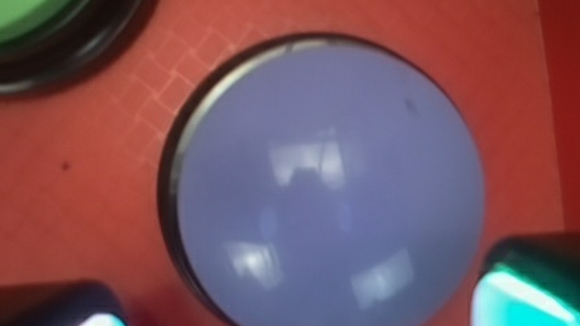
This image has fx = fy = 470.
(1) How far does the purple button at (321, 181) lie from the point of view of this shot, in metres? Digits only.
Solution: 0.102
(2) Determine the physical width of the purple button at (321, 181). Measure in metres. Digits only.
Solution: 0.076
